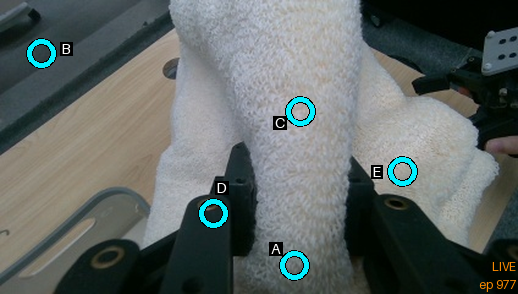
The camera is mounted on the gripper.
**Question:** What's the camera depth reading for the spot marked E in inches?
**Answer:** 3.9

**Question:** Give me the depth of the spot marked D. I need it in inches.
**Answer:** 2.7

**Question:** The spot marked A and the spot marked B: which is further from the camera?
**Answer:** spot marked B

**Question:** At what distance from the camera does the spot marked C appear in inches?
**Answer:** 2.9

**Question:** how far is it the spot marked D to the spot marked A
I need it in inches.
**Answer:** 1.1

